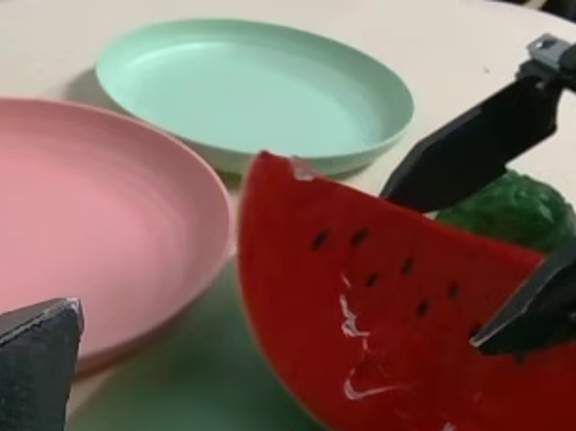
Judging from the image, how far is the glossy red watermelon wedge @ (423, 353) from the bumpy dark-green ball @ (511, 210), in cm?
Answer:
~10.0 centimetres
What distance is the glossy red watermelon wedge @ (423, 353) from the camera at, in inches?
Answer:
About 9.0 inches.
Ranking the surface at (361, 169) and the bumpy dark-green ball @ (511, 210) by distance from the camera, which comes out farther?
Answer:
The surface at (361, 169) sits farther back.
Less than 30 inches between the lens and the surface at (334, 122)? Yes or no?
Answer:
Yes.
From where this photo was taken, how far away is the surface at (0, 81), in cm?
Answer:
About 45.3 centimetres.
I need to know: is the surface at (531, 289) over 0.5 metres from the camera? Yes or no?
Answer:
No.
